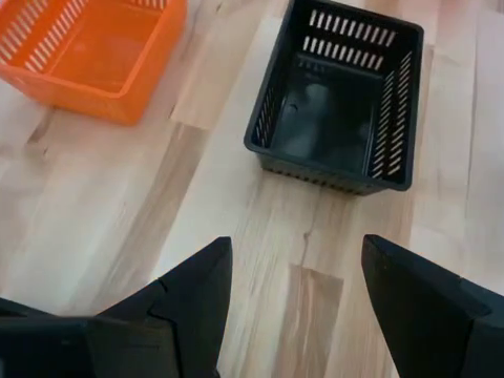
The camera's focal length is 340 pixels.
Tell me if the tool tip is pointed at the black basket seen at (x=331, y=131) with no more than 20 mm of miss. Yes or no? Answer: No.
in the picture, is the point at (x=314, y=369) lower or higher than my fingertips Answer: Lower.
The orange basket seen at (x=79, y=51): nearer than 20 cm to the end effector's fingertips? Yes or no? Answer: No.
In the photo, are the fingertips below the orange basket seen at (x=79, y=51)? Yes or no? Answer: Yes.
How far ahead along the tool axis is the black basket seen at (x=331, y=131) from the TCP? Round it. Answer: Approximately 7 in.
